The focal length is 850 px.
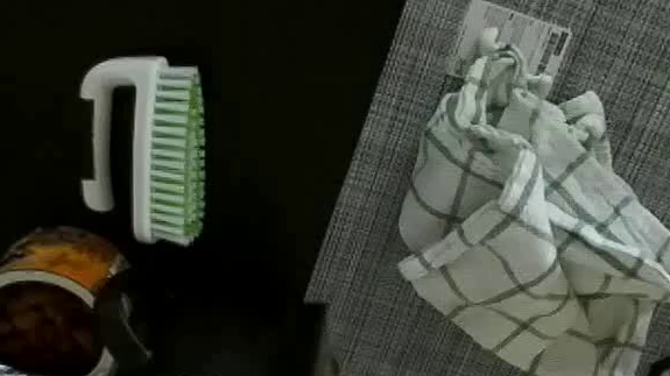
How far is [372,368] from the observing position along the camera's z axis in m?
0.56

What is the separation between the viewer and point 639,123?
0.50m

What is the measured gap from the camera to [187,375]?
562 mm

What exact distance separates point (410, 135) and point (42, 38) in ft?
0.69

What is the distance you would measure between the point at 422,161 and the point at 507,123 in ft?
0.17

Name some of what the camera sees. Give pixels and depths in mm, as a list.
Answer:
- brush [175,155]: 474 mm
- checked cloth [541,219]: 426 mm

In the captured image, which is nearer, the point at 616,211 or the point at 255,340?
the point at 616,211

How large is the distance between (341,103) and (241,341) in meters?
0.17

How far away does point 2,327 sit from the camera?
1.604ft

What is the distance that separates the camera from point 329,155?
1.667ft

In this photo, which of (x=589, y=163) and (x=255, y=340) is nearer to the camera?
(x=589, y=163)

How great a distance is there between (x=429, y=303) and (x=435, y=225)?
3.31 inches

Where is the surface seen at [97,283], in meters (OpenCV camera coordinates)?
(-0.130, 0.053, 0.475)

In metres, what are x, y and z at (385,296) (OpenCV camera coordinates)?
(0.032, 0.069, 0.540)

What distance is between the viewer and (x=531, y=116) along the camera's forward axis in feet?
1.50

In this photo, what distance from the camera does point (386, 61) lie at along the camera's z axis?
0.49 m

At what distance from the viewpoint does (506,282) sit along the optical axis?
45.6 cm
